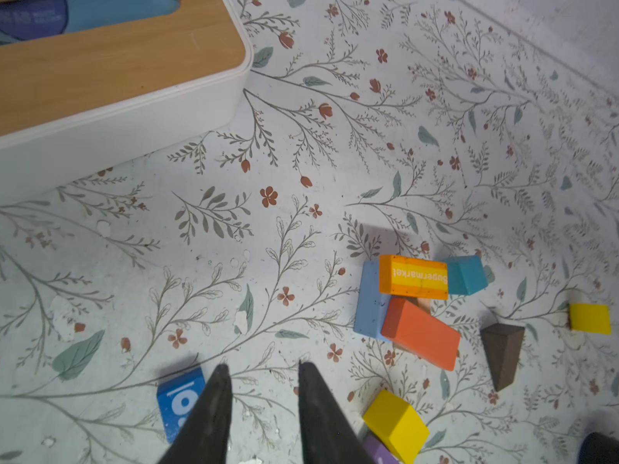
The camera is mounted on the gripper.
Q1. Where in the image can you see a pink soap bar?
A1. I can't see the pink soap bar here.

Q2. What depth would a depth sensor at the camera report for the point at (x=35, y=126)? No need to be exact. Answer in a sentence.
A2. The point at (x=35, y=126) sits about 106 millimeters away.

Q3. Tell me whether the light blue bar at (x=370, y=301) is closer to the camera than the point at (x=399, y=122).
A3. yes

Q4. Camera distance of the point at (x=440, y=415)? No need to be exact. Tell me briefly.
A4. 270 millimeters from the camera.

